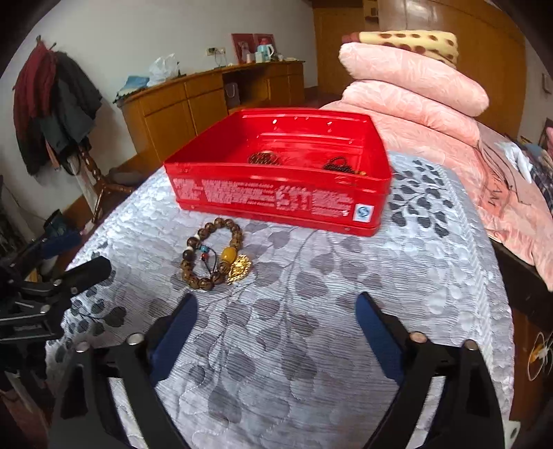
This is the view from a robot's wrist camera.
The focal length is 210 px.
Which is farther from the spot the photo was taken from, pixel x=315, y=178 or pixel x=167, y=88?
pixel x=167, y=88
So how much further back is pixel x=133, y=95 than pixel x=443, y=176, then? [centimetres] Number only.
68.5
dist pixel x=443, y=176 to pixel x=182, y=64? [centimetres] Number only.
220.7
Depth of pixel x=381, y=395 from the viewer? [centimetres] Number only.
10.1
